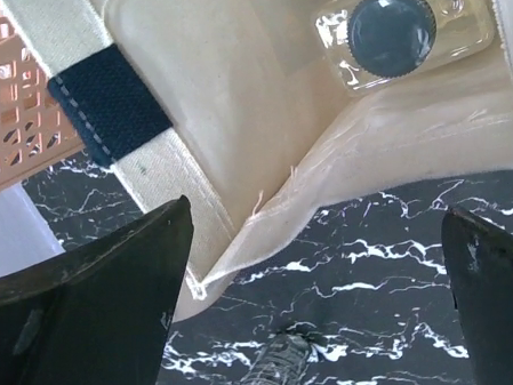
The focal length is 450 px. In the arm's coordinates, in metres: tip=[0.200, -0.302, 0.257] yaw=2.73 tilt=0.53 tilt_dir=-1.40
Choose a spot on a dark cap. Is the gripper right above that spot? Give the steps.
Dark cap: pixel (392, 26)
Spot straight below the gripper: (412, 56)
Offset right in the picture ≈ 0.012 m (measured parallel to the ground, though from here the point appears left of the landing spot)
Offset up in the picture ≈ 0.051 m
Picture right, in the arm's axes = (cos(yaw), sin(yaw)) = (cos(2.73), sin(2.73)) = (-0.916, 0.400)
Picture up, in the arm's axes = (-sin(yaw), cos(yaw)) = (-0.400, -0.916)
Move = offset right × picture right + offset up × picture up = 0.012 × (-0.916, 0.400) + 0.051 × (-0.400, -0.916) = (-0.031, -0.042) m
Target = tip + move = (0.200, -0.302) + (-0.031, -0.042) = (0.169, -0.344) m
Distance to move = √((-0.031)² + (-0.042)²) = 0.052 m
Lined up (within 0.02 m)? 0.052 ≥ 0.02, so no
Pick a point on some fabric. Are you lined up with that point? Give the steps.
Fabric: pixel (115, 114)
Spot straight below the gripper: (412, 56)
Offset right in the picture ≈ -0.081 m
Offset up in the picture ≈ 0.023 m (measured parallel to the ground, though from here the point appears below the landing spot)
Picture right, in the arm's axes = (cos(yaw), sin(yaw)) = (cos(2.73), sin(2.73)) = (-0.916, 0.400)
Picture up, in the arm's axes = (-sin(yaw), cos(yaw)) = (-0.400, -0.916)
Move = offset right × picture right + offset up × picture up = -0.081 × (-0.916, 0.400) + 0.023 × (-0.400, -0.916) = (0.065, -0.053) m
Target = tip + move = (0.200, -0.302) + (0.065, -0.053) = (0.265, -0.355) m
Distance to move = √(0.065² + (-0.053)²) = 0.084 m
Lined up (within 0.02 m)? 0.084 ≥ 0.02, so no
